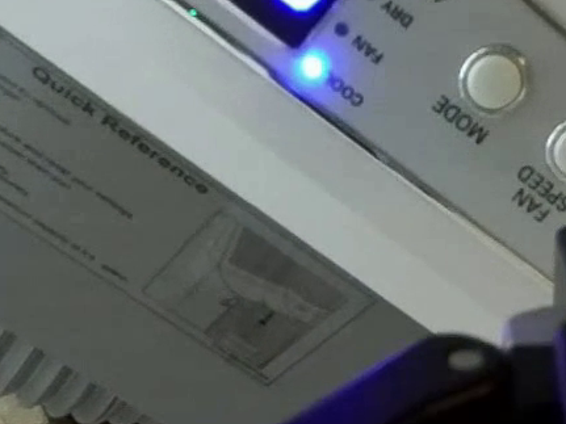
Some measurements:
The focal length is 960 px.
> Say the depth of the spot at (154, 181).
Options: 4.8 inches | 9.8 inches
9.8 inches
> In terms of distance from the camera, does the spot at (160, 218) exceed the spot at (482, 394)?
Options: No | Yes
Yes
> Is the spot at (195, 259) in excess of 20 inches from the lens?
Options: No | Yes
No
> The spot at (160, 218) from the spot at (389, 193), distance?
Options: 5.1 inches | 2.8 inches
2.8 inches
